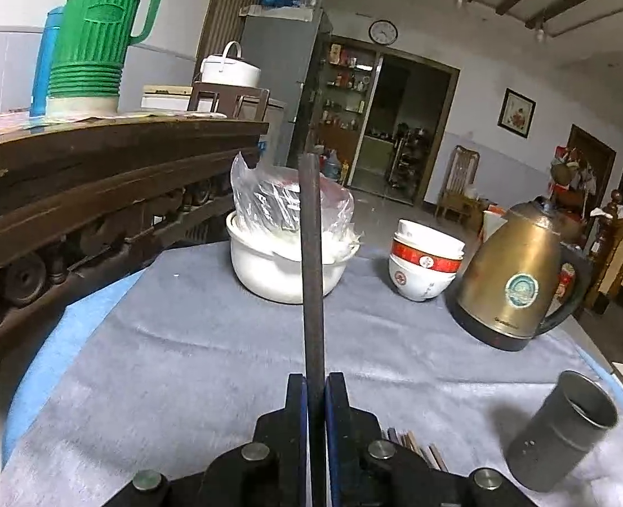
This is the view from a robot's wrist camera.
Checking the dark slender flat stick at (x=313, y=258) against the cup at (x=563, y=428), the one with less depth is the dark slender flat stick.
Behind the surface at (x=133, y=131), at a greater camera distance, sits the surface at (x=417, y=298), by sixteen centimetres.
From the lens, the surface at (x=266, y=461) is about seven centimetres away.
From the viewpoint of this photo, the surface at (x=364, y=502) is six centimetres away.
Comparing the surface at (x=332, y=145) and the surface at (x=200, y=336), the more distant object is the surface at (x=332, y=145).
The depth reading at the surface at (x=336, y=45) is four hundred seven centimetres.
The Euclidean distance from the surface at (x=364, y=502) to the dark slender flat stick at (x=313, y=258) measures seven centimetres.
